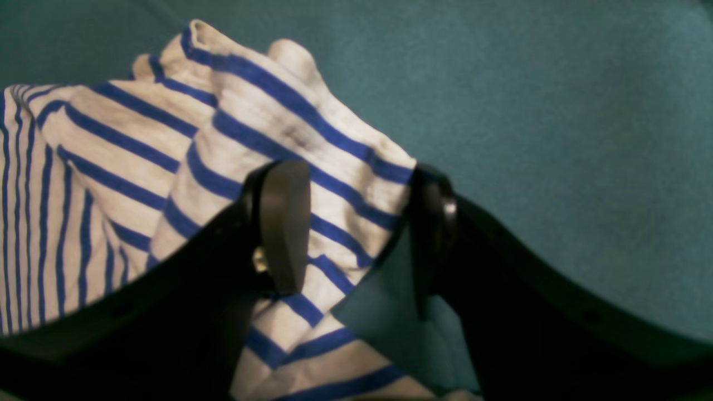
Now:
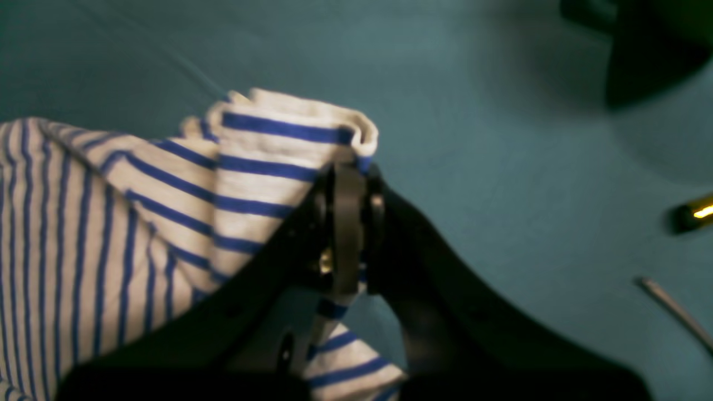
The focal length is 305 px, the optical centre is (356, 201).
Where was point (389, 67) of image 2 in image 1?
out of view
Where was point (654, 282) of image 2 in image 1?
out of view
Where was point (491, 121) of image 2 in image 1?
out of view
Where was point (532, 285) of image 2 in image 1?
[654, 236]
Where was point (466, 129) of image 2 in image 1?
out of view
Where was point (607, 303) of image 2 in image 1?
out of view
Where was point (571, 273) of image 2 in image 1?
out of view
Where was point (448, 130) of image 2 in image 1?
out of view
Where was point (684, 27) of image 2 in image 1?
out of view
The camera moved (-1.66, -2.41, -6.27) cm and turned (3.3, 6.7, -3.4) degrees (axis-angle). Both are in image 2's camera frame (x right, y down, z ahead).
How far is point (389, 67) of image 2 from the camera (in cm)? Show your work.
In image 1: out of view, so can't triangulate
Depth ≈ 17.3 cm
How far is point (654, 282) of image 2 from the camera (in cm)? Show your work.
In image 1: out of view, so can't triangulate
Depth ≈ 15.2 cm
